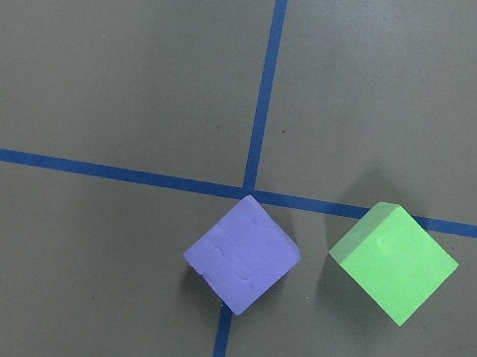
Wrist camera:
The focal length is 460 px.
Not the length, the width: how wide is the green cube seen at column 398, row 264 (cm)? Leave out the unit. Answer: 7.5
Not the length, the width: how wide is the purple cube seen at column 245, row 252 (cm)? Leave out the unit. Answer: 6.2
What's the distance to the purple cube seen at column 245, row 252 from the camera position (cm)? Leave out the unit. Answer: 31.9
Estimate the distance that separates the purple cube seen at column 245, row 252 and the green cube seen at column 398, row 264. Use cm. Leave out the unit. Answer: 10.7
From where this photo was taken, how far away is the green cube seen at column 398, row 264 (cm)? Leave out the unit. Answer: 31.8
